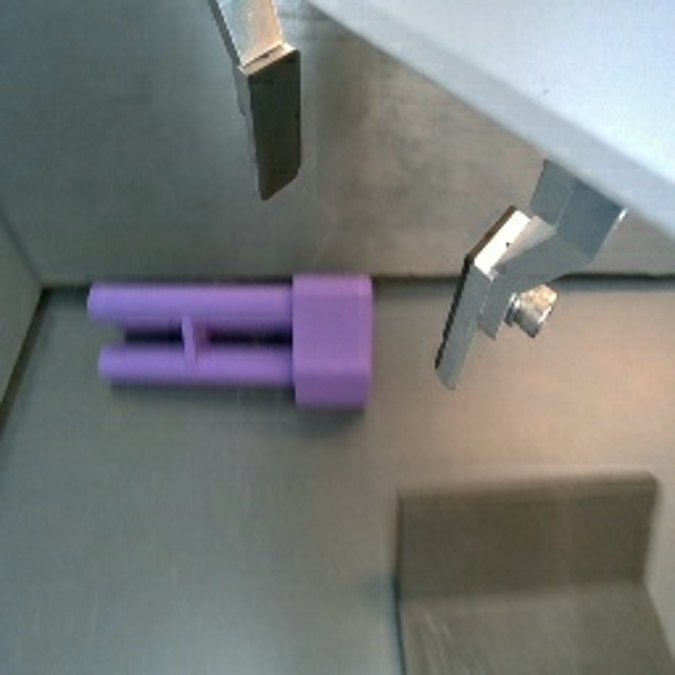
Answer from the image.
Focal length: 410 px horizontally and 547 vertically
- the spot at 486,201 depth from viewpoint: 26.9 cm.
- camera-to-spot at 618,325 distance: 27.3 cm.
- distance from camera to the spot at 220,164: 25.3 cm.
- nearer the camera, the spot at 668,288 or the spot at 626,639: The spot at 626,639.
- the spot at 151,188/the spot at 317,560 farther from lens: The spot at 151,188.
